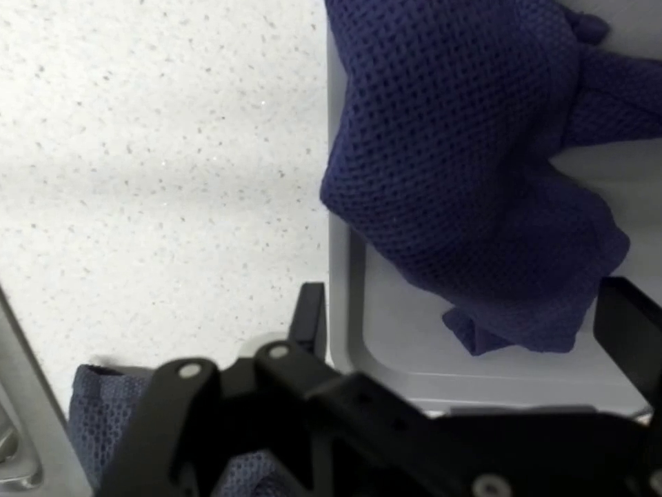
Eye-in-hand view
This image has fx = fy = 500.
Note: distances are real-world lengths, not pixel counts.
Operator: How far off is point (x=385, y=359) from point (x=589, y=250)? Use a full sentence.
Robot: The Euclidean distance from point (x=589, y=250) to point (x=385, y=359) measures 15.1 cm.
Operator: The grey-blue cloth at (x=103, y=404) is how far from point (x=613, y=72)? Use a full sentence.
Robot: The distance from point (x=613, y=72) to the grey-blue cloth at (x=103, y=404) is 34.4 cm.
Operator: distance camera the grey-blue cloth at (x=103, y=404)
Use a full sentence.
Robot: In this image, the depth of the grey-blue cloth at (x=103, y=404) is roughly 33.8 cm.
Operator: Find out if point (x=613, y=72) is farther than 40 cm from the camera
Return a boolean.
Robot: False
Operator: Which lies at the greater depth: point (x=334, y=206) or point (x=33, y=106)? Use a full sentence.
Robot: Depth comparison of point (x=334, y=206) and point (x=33, y=106): the farther is point (x=33, y=106).
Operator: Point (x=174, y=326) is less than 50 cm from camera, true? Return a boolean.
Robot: True
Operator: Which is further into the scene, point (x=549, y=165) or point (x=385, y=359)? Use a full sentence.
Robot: Seen from the camera, of point (x=549, y=165) and point (x=385, y=359) the further one is point (x=385, y=359).
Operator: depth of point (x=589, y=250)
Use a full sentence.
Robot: In camera coordinates, point (x=589, y=250) has a depth of 24.4 cm.
